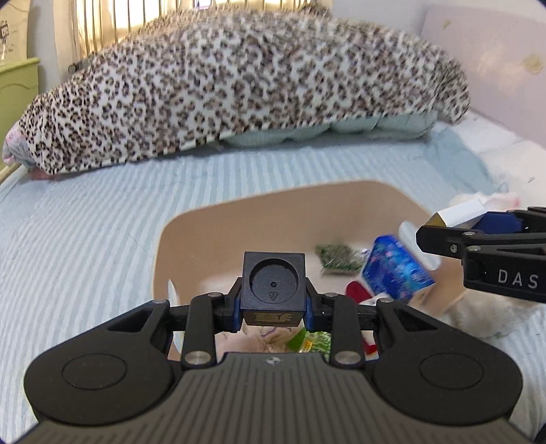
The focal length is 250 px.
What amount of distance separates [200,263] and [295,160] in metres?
0.377

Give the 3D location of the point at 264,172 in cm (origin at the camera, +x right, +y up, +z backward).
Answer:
(-1.8, 10.7, -53.8)

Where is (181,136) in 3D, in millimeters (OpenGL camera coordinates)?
(-219, 206, -554)

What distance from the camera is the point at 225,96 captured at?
1.697ft

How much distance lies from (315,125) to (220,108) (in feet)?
0.772

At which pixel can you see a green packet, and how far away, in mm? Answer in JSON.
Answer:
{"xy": [338, 258], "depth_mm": 336}

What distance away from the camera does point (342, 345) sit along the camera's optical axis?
6.6cm

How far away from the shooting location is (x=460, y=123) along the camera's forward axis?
2.143ft

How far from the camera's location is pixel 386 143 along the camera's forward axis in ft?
2.184

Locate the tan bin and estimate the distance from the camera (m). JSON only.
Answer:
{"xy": [341, 195], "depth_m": 0.317}

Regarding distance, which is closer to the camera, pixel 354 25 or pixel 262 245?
pixel 262 245

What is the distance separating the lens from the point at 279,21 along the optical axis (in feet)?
1.688

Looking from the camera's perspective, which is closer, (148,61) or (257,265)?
(257,265)

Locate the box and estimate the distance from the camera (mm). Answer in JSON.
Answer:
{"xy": [461, 210], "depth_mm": 141}

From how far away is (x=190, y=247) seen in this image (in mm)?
277

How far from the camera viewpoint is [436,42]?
0.856 meters

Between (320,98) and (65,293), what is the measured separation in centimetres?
64.8

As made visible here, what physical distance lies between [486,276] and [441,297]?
18.4 cm

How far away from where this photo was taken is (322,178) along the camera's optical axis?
528mm

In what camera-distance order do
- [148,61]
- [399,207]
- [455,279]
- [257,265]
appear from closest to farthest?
[257,265] < [455,279] < [399,207] < [148,61]

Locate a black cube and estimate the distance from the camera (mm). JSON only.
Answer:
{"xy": [273, 283], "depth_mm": 121}
